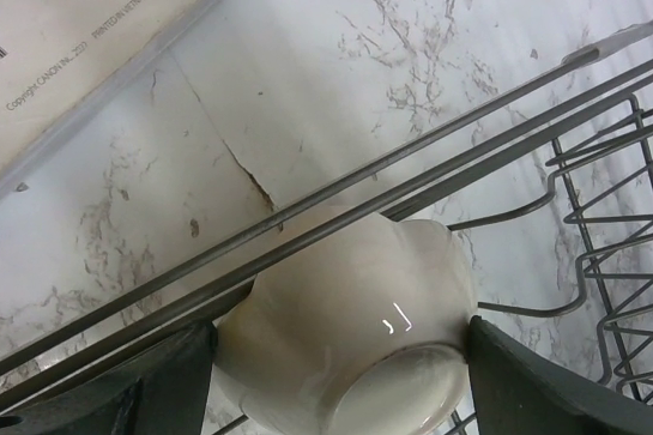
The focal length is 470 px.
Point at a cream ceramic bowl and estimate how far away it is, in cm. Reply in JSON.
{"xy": [340, 356], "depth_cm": 12.5}
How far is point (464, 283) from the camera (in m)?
0.148
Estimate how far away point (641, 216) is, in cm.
28.8
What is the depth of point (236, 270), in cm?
18.9
